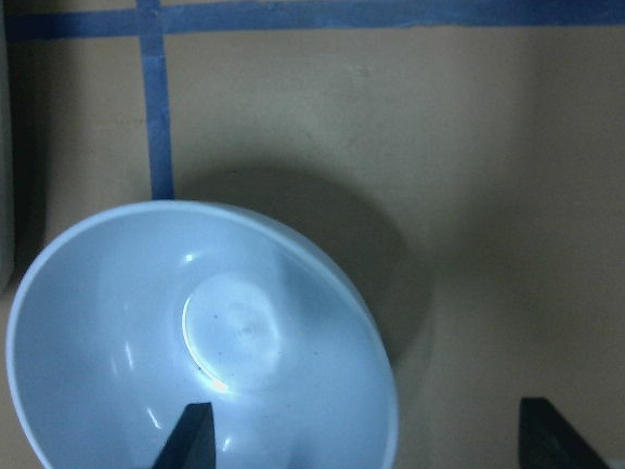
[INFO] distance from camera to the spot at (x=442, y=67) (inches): 7.0
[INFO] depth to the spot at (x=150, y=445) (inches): 8.3
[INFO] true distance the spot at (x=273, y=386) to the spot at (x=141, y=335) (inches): 2.4
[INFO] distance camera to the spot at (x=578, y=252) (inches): 7.2
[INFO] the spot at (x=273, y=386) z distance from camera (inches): 8.6
